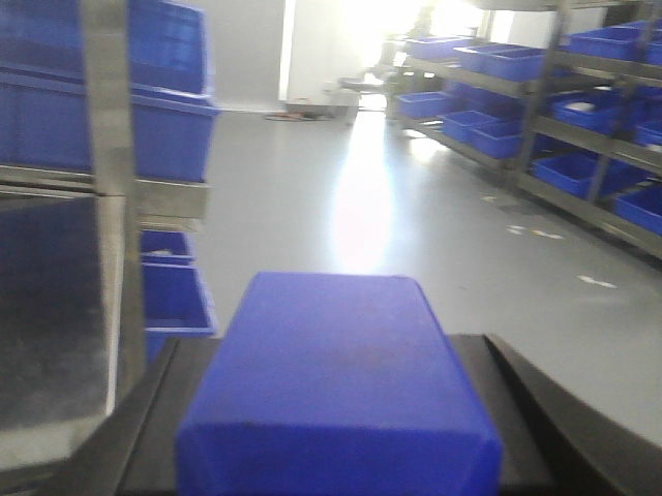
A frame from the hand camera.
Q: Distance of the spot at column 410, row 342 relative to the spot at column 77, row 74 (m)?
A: 0.849 meters
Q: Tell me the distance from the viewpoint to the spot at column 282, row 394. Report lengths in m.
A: 0.076 meters
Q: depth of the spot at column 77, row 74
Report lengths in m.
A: 0.791 meters
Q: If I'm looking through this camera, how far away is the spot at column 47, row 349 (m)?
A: 0.450 meters
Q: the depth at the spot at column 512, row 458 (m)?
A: 0.082 meters
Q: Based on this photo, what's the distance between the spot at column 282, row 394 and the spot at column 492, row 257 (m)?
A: 2.860 meters
